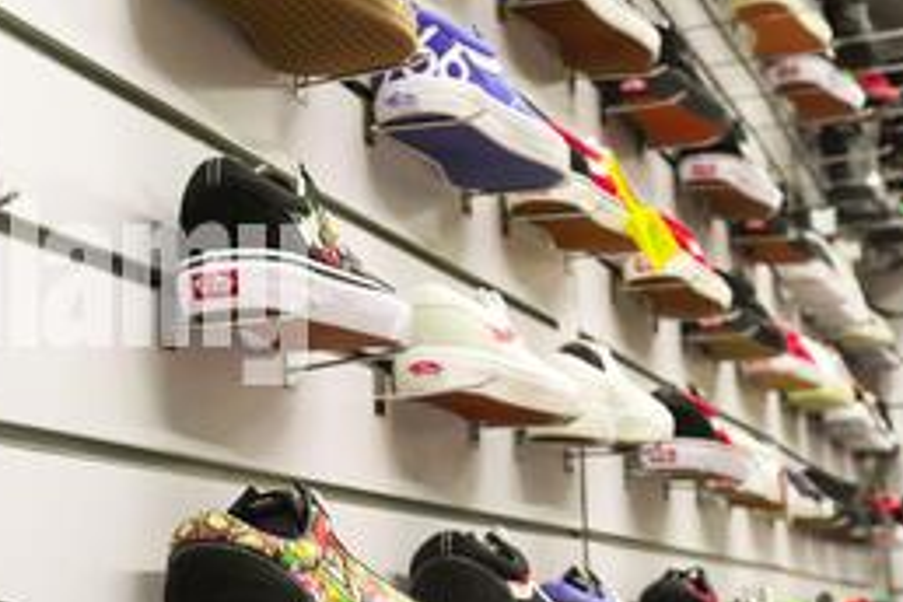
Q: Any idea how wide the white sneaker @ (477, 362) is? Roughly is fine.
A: about 0.1 metres
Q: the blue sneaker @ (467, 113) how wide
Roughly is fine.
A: about 0.1 metres
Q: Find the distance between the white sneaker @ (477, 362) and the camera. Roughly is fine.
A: about 2.0 metres
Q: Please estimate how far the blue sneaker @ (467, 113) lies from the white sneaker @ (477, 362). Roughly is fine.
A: about 0.2 metres
